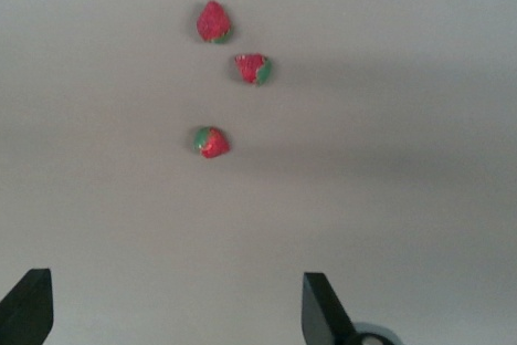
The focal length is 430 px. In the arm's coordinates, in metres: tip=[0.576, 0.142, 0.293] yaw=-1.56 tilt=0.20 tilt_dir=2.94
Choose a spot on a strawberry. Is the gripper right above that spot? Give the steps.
Strawberry: pixel (212, 23)
Going straight down, the gripper lands at: (207, 95)
Offset right in the picture ≈ 0.007 m
Offset up in the picture ≈ 0.074 m
Picture right, in the arm's axes = (cos(yaw), sin(yaw)) = (cos(-1.56), sin(-1.56)) = (0.011, -1.000)
Picture up, in the arm's axes = (-sin(yaw), cos(yaw)) = (1.000, 0.011)
Move = offset right × picture right + offset up × picture up = 0.007 × (0.011, -1.000) + 0.074 × (1.000, 0.011) = (0.074, -0.006) m
New position = tip + move = (0.576, 0.142) + (0.074, -0.006) = (0.650, 0.136) m
Length of the move = √(0.074² + (-0.006)²) = 0.074 m
Lined up (within 0.02 m)? 0.074 ≥ 0.02, so no
